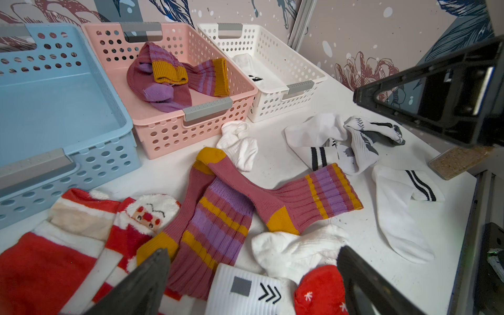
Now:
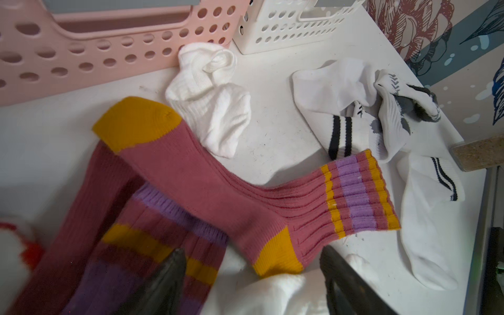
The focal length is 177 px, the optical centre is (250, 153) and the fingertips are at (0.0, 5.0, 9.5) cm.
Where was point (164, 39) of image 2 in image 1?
[215, 122]
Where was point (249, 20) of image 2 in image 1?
[254, 106]
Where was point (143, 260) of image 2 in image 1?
[214, 216]
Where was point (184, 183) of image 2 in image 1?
[230, 178]
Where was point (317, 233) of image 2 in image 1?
[307, 214]
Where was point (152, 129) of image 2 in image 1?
[216, 157]
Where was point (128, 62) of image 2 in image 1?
[200, 134]
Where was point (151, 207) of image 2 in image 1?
[215, 193]
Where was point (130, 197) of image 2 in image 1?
[207, 187]
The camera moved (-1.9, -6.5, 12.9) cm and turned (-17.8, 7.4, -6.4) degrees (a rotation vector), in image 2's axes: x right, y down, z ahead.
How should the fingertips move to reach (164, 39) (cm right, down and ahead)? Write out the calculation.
In image 1: (215, 122)
Lens distortion: small
Without the rotation = (215, 122) rotated by (17.8, -7.4, 6.4) degrees = (192, 52)
Disparity in x = 192 - 164 = 28 px
Pixels from centre = 192 - 250 = -58 px
Depth = (focal length * move right - pixels from centre * move ahead) / disparity = (177 * (-1.9) - (-58) * 12.9) / 28 = (-336.3 - (-748.2)) / 28 = 411.9 / 28 = 14.7 cm
Right of the camera ~ -7.2 cm
Down from the camera ~ -8.9 cm
From the fingertips = (right, down, depth) - fingertips = (-7.2, -8.9, 14.7) - (0.0, 5.0, 9.5) = (-7.2, -13.9, 5.2) cm
Between the fingers? no
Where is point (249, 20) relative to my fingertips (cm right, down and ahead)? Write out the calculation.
In image 1: (254, 106)
Lens distortion: small, but non-square pixels can throw off triangulation
Estimated depth ~ 18.5 cm
Right of the camera ~ -0.1 cm
Down from the camera ~ -13.0 cm
From the fingertips = (right, down, depth) - fingertips = (-0.1, -13.0, 18.5) - (0.0, 5.0, 9.5) = (-0.1, -18.0, 9.0) cm
Between the fingers? no
